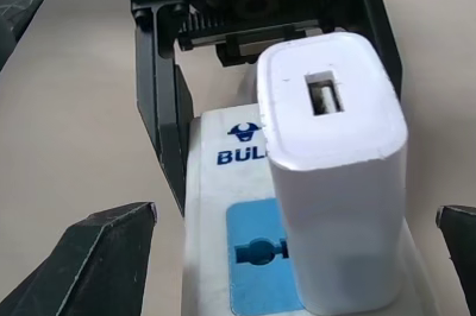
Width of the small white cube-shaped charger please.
21 millimeters
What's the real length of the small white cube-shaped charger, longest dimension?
56 millimeters
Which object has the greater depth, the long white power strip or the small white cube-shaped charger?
the long white power strip
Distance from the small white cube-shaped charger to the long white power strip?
42 millimeters
